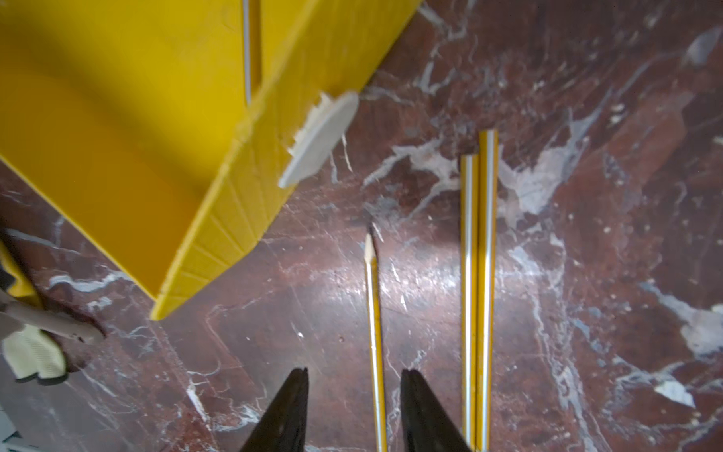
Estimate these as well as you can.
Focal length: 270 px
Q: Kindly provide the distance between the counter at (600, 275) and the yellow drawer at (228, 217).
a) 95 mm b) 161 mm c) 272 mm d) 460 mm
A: b
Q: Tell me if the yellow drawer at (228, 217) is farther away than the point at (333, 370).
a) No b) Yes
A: a
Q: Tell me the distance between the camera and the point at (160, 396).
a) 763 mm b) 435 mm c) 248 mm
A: c
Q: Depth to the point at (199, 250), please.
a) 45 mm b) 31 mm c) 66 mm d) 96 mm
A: d
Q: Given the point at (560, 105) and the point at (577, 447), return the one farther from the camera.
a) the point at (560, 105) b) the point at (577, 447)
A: b
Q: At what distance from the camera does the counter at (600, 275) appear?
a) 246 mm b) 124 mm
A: b
